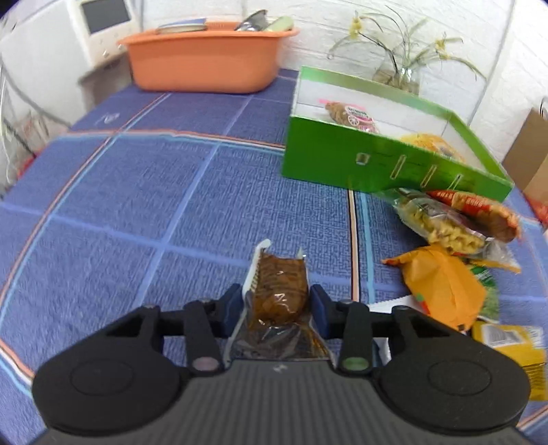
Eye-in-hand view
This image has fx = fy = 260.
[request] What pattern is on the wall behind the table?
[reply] White brick pattern
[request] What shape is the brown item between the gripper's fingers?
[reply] Round, like a ball
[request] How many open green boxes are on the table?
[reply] One
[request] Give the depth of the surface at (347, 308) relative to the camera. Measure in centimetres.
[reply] 9.9 cm
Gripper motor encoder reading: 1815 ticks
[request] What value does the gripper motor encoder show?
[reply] The gripper motor encoder shows 1815 ticks.
